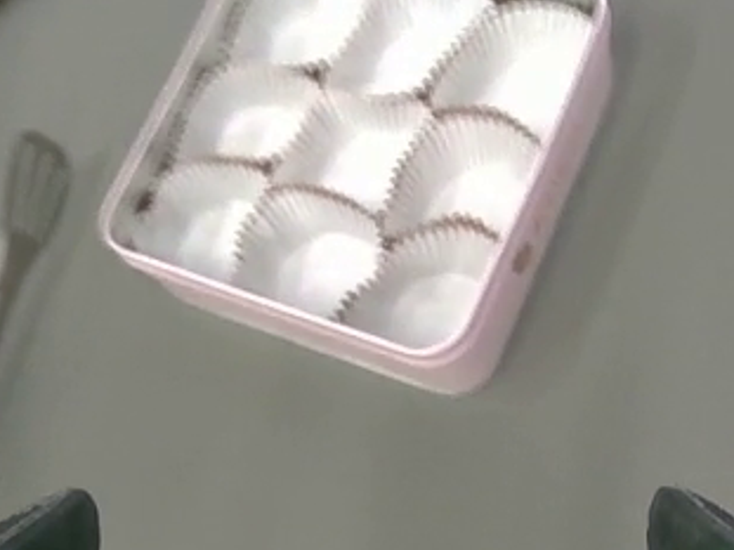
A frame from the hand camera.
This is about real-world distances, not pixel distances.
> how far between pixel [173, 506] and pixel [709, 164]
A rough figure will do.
0.28 meters
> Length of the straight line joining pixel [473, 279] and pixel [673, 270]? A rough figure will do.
0.09 meters
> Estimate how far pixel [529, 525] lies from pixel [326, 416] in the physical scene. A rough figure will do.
0.10 meters
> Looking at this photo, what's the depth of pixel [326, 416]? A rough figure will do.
0.41 meters
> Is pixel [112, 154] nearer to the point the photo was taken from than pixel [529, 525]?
nope
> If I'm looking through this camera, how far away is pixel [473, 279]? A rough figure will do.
0.40 meters
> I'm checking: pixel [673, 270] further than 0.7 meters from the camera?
nope
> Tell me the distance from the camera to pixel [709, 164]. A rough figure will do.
0.41 meters
